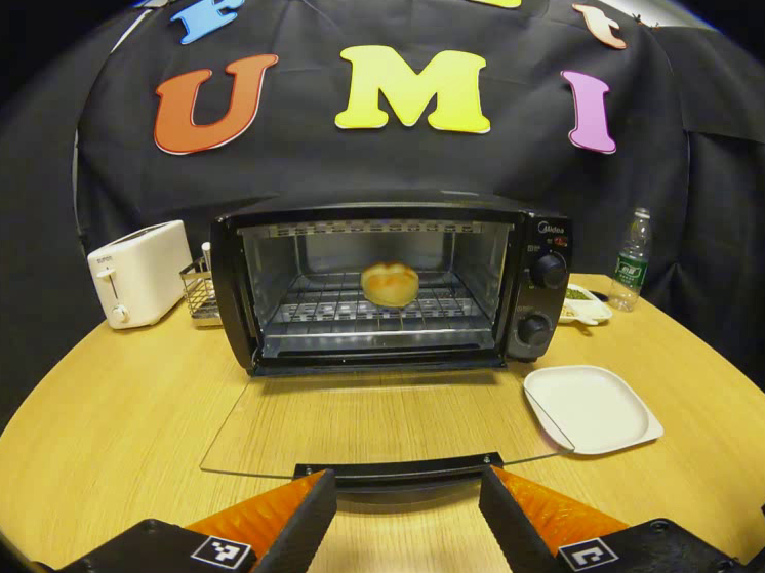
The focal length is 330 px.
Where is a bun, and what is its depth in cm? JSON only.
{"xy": [390, 280], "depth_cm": 34.7}
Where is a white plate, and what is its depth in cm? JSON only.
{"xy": [595, 415], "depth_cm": 28.0}
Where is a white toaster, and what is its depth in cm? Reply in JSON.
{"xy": [134, 305], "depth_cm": 36.2}
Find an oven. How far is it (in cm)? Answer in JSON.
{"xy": [481, 244], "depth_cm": 34.4}
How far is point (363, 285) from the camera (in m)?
0.358
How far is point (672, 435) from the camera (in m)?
0.247
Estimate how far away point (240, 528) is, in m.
0.081
